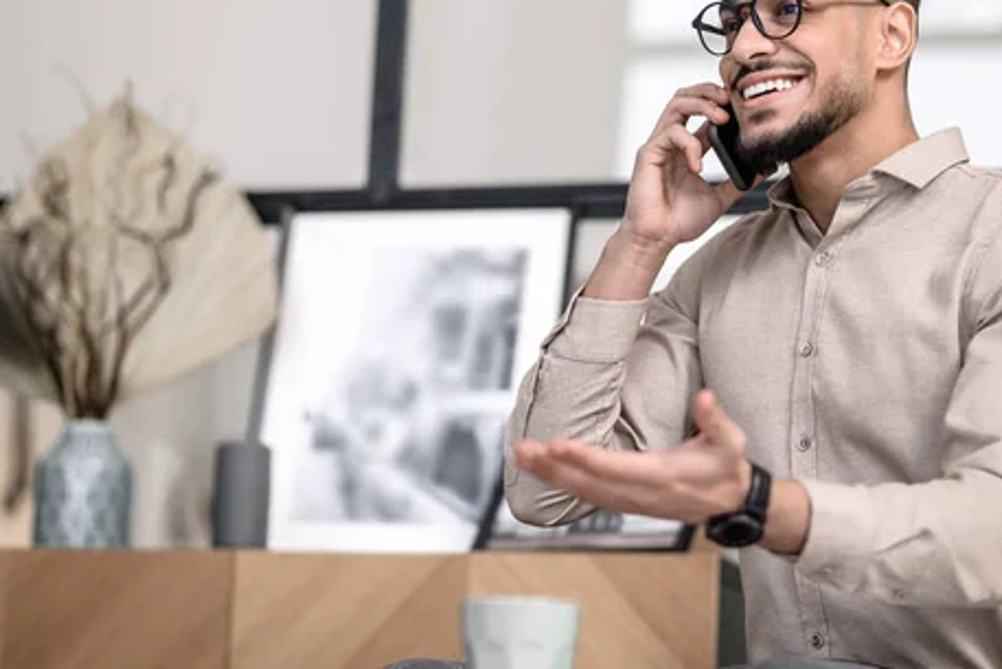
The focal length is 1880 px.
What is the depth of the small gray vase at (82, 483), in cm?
344.1
